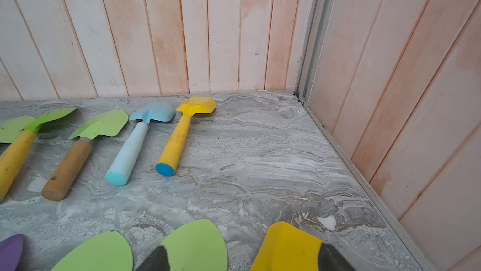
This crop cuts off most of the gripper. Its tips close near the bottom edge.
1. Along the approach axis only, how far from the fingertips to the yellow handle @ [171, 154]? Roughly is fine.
18cm
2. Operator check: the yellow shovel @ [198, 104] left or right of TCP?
Left
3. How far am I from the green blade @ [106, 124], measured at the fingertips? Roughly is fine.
35cm
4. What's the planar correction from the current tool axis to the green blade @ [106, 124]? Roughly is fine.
Left 23cm; down 5cm
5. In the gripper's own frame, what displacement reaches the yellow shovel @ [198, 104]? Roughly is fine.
Left 9cm; down 3cm; forward 30cm
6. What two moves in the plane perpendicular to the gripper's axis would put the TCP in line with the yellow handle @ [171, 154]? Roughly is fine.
Left 10cm; down 6cm
